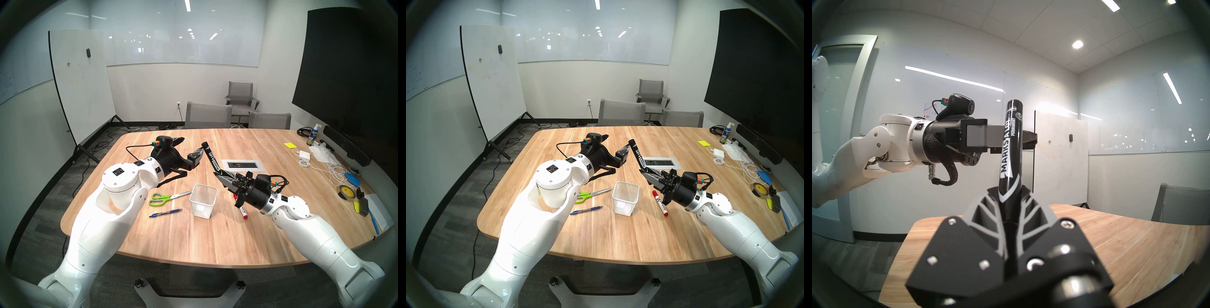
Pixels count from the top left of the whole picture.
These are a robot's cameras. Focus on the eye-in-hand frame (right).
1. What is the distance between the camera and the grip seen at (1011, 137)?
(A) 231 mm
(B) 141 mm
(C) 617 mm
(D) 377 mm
B
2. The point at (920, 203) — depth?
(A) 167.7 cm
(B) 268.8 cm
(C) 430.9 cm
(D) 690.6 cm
A
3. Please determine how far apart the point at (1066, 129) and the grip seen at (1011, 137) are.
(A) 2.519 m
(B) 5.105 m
A
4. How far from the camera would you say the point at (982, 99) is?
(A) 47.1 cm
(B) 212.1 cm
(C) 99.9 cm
B
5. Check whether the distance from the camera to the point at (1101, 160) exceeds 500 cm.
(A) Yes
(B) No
B
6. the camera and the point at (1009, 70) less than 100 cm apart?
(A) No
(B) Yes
A
